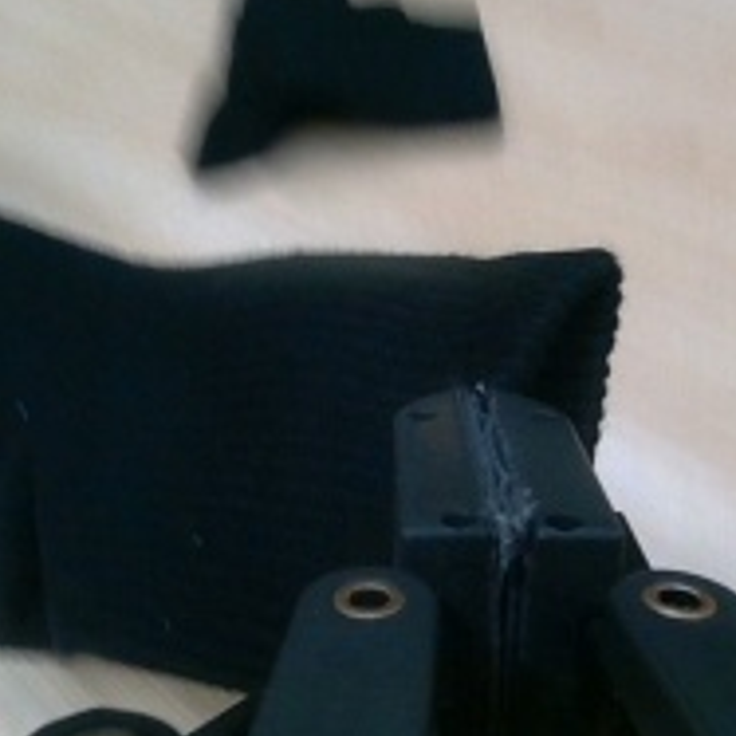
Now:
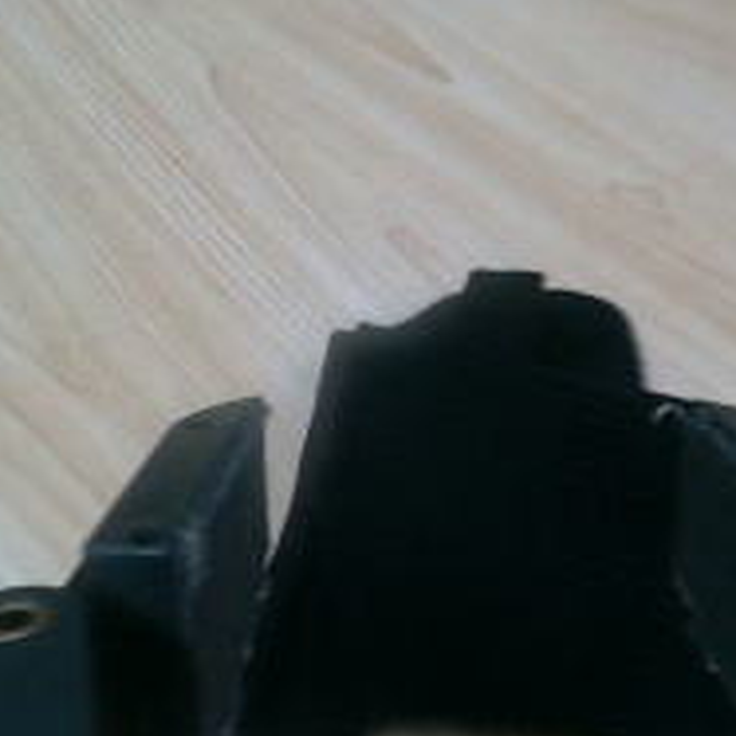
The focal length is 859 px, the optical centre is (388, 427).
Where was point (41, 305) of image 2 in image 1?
[46, 47]
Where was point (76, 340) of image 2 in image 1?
[73, 57]
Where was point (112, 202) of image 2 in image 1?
[80, 0]
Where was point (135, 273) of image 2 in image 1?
[103, 26]
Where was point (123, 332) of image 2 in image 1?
[102, 50]
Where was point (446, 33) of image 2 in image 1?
out of view
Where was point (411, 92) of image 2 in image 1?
out of view
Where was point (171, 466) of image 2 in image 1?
on the gripper
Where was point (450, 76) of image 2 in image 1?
out of view
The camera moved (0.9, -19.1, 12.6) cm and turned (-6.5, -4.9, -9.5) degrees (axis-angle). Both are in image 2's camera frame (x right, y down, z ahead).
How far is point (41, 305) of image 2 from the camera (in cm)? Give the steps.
Match in image 1: (46, 47)
Lens distortion: small
Corrected for the turn = (46, 47) rotated by (6.5, 4.9, 9.5) degrees = (187, -112)
Parallax in y = -112 - 305 = -417 px
Pixels from centre = -112 - 427 = -539 px
Depth = (focal length × move down - pixels from centre × move ahead) / parallax = (859 × (-19.1) - (-539) × 12.6) / (-417) = (-16406.9 - (-6791.4)) / (-417) = -9615.5 / (-417) = 23.1 cm
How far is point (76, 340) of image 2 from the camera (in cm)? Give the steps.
Match in image 1: (73, 57)
Lens distortion: small
Corrected for the turn = (73, 57) rotated by (6.5, 4.9, 9.5) degrees = (213, -97)
Parallax in y = -97 - 340 = -437 px
Pixels from centre = -97 - 427 = -524 px
Depth = (focal length × move down - pixels from centre × move ahead) / parallax = (859 × (-19.1) - (-524) × 12.6) / (-437) = (-16406.9 - (-6602.4)) / (-437) = -9804.5 / (-437) = 22.4 cm
